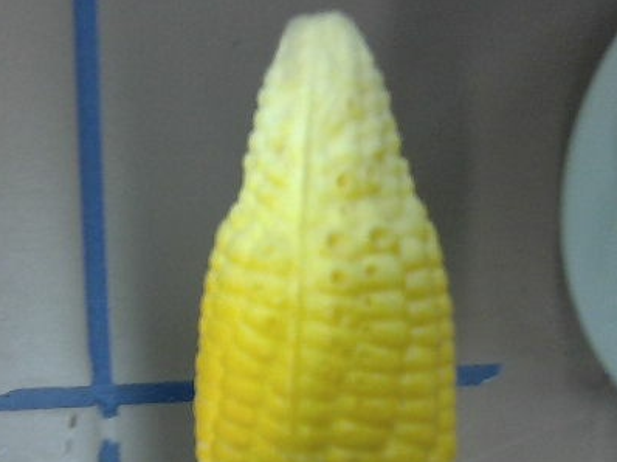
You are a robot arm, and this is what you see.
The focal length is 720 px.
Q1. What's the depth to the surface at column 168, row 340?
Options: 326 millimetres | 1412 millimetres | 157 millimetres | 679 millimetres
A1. 326 millimetres

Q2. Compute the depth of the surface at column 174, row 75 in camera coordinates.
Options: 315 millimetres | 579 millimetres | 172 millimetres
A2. 315 millimetres

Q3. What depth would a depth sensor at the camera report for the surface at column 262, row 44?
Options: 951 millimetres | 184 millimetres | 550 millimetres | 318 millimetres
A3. 318 millimetres

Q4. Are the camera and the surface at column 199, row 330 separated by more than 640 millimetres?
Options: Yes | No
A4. No

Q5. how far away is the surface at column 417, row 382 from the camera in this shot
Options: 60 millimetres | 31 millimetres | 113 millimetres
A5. 113 millimetres

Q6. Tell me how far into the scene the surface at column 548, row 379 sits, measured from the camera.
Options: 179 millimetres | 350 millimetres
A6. 350 millimetres

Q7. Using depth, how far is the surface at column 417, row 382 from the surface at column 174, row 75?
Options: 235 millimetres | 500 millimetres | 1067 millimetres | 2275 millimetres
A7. 235 millimetres

